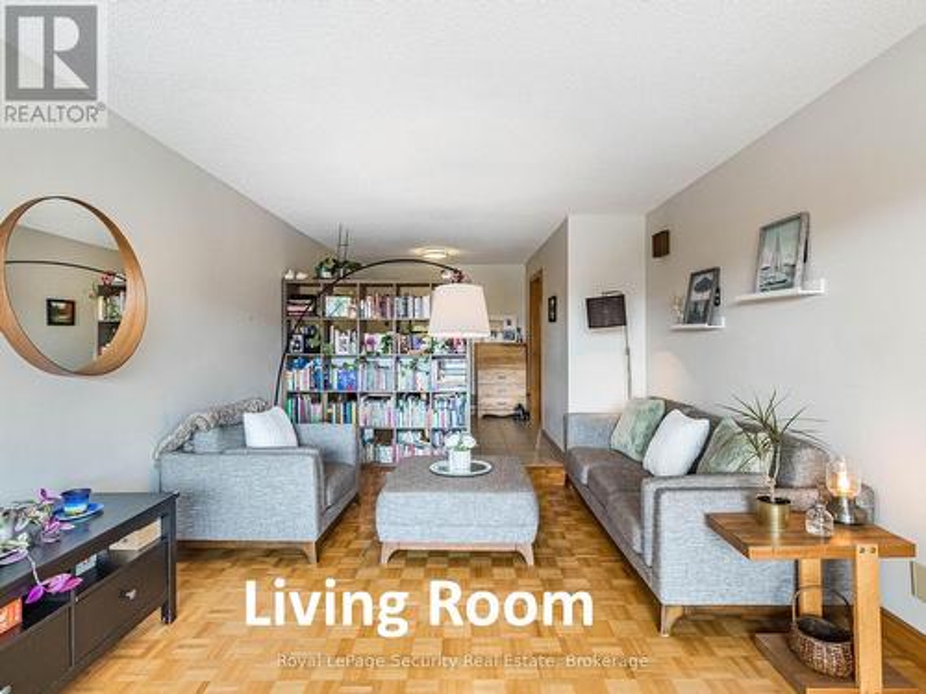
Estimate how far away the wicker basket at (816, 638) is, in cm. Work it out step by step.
Edge pixels: (820, 586), (820, 674)
Actual size: about 32.0 cm
Apparent size = 674 - 586 = 88 px
Focal length: about 500 px
Distance = focal length * actual size / apparent size = 500 * 32.0 / 88 = 181.8 cm
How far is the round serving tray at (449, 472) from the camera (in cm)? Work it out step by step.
Edge pixels: (429, 468), (492, 468)
Actual size: about 39.1 cm
Apparent size = 492 - 429 = 63 px
Distance = focal length * actual size / apparent size = 500 * 39.1 / 63 = 310.3 cm
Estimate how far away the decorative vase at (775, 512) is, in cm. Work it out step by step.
Edge pixels: (772, 495), (773, 533)
Actual size: about 13.9 cm
Apparent size = sqrt((773 - 772)^2 + (533 - 495)^2) = 38 px
Distance = focal length * actual size / apparent size = 500 * 13.9 / 38 = 182.9 cm
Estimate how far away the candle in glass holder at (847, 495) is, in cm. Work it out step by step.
Edge pixels: (836, 457), (852, 525)
Actual size: about 26.4 cm
Apparent size = sqrt((852 - 836)^2 + (525 - 457)^2) = 70 px
Distance = focal length * actual size / apparent size = 500 * 26.4 / 70 = 188.6 cm
